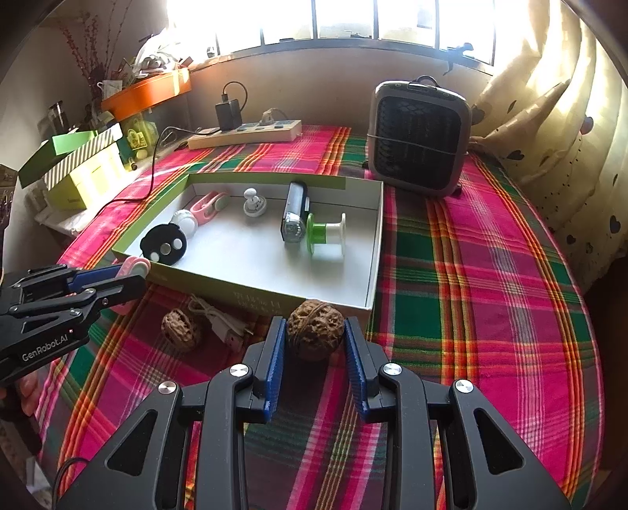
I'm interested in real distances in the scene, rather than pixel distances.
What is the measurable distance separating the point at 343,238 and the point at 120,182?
0.545 m

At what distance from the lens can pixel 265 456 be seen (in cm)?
10.4

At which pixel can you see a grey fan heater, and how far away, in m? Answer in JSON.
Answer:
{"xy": [418, 137], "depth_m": 0.216}

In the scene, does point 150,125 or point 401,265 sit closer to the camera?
point 401,265

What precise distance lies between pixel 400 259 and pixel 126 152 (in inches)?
29.38

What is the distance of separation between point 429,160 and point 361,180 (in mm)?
87

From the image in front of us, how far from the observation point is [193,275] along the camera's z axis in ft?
0.495

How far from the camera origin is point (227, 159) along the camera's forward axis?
14.86 inches

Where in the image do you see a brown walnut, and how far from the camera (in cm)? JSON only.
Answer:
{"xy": [315, 328], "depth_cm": 10.6}

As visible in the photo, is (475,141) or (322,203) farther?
(475,141)

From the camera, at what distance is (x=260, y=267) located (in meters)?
0.198

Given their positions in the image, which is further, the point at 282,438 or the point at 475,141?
the point at 475,141

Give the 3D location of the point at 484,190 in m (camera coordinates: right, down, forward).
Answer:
(0.261, -0.111, 0.286)

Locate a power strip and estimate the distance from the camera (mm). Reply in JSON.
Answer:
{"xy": [245, 133], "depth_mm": 414}

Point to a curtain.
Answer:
(550, 118)

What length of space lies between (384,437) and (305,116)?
61.7 cm

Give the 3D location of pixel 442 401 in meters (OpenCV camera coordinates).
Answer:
(0.045, 0.047, 0.064)

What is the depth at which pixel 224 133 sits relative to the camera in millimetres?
422

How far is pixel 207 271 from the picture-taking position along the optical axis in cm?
19.9

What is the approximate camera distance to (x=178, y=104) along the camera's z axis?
1.614 ft

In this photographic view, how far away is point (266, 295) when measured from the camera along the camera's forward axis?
0.140m
